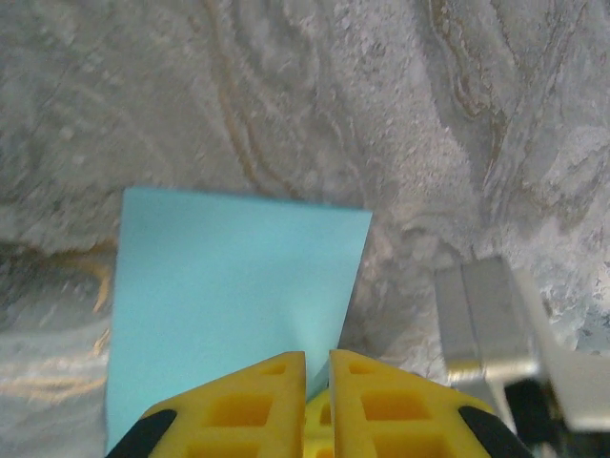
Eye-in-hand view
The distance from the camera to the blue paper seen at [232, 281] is 13.5 centimeters.
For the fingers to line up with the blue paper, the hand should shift 3.0 centimeters left.
